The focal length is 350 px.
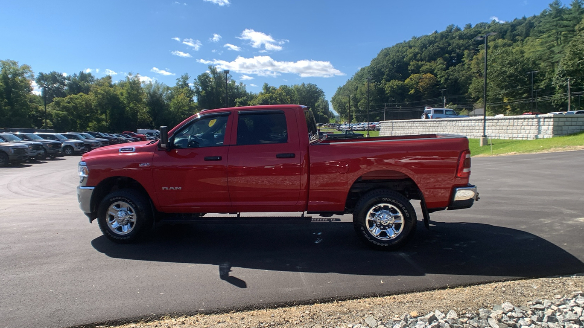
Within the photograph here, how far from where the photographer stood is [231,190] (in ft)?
16.7

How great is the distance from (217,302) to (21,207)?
748 centimetres

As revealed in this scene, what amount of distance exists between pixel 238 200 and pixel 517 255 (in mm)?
3946

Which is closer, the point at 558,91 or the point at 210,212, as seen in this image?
the point at 210,212

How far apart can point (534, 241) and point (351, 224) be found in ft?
9.21

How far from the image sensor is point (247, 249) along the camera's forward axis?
16.9ft

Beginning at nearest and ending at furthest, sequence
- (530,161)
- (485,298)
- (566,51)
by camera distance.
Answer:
1. (485,298)
2. (530,161)
3. (566,51)

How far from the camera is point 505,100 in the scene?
73.9 meters

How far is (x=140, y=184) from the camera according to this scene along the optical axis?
5276 millimetres

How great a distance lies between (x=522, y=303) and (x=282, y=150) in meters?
3.24

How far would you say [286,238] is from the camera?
5.74 meters

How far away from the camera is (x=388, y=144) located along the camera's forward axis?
494 centimetres

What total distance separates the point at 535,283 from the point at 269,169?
346 cm

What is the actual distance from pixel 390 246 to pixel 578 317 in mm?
2134

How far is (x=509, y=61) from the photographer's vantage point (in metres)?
71.4

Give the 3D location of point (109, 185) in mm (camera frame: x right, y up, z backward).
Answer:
(-2975, -353, -5497)

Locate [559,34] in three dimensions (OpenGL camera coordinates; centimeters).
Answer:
(5012, 2437, -6660)

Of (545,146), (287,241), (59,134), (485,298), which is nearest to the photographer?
(485,298)

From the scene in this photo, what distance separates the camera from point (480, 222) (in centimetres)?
648

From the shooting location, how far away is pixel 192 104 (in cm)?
6883

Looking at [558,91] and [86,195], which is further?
[558,91]

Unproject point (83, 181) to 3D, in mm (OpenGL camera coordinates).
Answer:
(-3280, -269, -5312)

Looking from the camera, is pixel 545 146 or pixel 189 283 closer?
pixel 189 283
